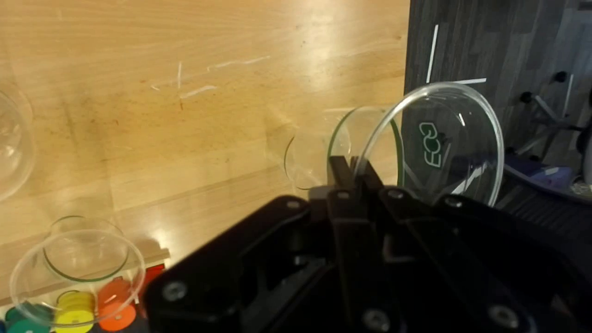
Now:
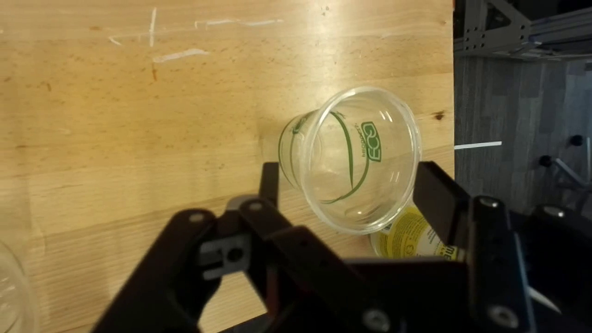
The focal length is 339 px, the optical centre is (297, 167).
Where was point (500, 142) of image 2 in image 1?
[485, 79]
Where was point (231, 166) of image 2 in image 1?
[233, 160]
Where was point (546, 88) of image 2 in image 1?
[540, 23]
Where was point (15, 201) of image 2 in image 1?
[103, 192]
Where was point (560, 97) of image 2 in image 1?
[553, 32]
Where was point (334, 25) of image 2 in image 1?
[309, 53]
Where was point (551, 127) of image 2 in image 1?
[537, 64]
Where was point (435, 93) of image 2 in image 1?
[388, 93]
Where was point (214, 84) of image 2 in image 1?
[221, 108]
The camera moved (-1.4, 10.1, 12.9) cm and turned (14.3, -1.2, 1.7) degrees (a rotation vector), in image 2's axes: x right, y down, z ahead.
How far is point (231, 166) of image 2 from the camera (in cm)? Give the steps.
In image 1: (233, 160)
Lens distortion: small
Without the rotation = (233, 160) rotated by (-14.3, 1.2, -1.7) degrees = (240, 248)
Parallax in y = 248 − 166 = 82 px
Pixels from centre = 248 − 167 = 81 px
Depth = (focal length × move down − pixels from centre × move ahead) ÷ parallax = (339 × 10.1 − 81 × 12.9) ÷ 82 = (3423.9 − 1044.9) ÷ 82 = 2379 ÷ 82 = 29.0 cm
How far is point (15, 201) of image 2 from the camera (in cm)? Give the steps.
In image 1: (103, 192)
Lens distortion: small
Without the rotation = (103, 192) rotated by (-14.3, 1.2, -1.7) degrees = (104, 286)
Parallax in x = 104 − 15 = 89 px
Pixels from centre = 104 − 297 = -193 px
Depth = (focal length × move right − pixels from centre × move ahead) ÷ parallax = (339 × (-1.4) − (-193) × 12.9) ÷ 89 = (-474.6 − (-2489.7)) ÷ 89 = 2015.1 ÷ 89 = 22.6 cm
